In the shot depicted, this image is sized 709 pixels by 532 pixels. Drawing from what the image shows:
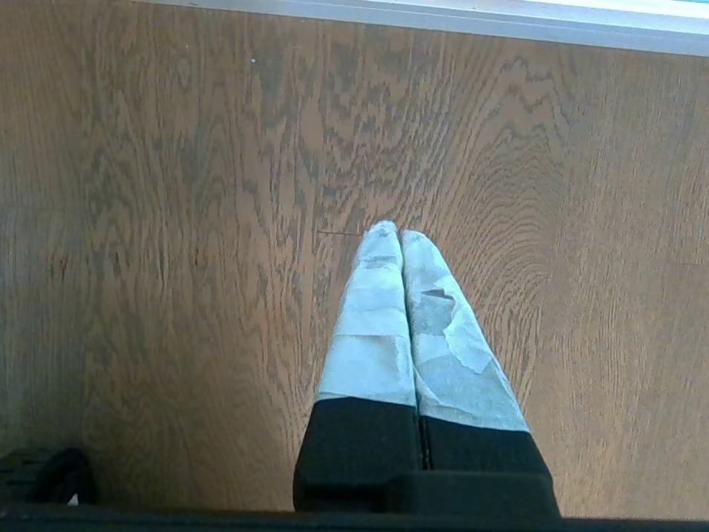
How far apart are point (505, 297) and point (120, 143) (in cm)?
47.0

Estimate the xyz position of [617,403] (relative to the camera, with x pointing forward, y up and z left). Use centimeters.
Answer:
(58.4, -17.0, -32.5)

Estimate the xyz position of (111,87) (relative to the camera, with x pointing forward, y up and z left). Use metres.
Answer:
(0.512, 0.193, 0.263)

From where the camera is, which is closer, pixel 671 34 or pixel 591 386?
pixel 671 34

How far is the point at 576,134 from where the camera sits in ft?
1.73

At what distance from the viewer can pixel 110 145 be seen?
522 mm

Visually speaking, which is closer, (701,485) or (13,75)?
(13,75)

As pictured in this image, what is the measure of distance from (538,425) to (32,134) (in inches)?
26.76

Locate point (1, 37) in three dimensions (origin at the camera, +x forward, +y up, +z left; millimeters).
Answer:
(501, 244, 377)

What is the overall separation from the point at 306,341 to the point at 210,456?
0.19 meters

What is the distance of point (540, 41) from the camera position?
50.7cm

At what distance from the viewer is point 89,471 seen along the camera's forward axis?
23.18 inches

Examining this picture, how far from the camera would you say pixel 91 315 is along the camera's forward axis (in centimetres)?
55.5

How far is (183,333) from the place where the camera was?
560 millimetres

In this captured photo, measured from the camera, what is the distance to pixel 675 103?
521mm

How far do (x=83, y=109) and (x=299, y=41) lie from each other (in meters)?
0.25

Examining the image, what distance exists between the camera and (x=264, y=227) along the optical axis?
540 mm

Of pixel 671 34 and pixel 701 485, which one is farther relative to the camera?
pixel 701 485

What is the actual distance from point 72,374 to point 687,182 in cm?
75.5

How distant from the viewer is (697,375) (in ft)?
1.90

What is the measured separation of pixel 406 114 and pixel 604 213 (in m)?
0.25
